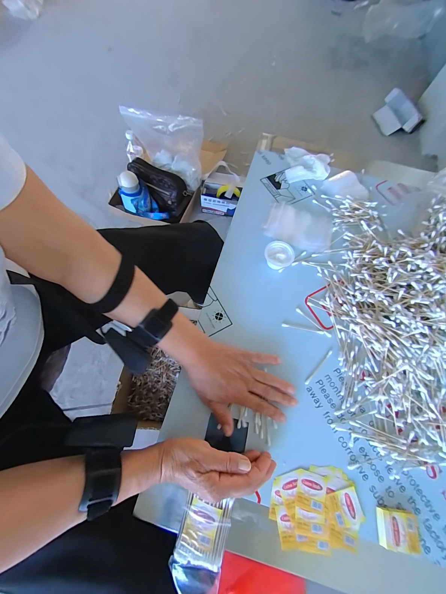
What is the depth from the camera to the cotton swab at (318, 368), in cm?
37.9
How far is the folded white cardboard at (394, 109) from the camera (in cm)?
129.4
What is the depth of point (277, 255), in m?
0.424
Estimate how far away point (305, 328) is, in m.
0.398
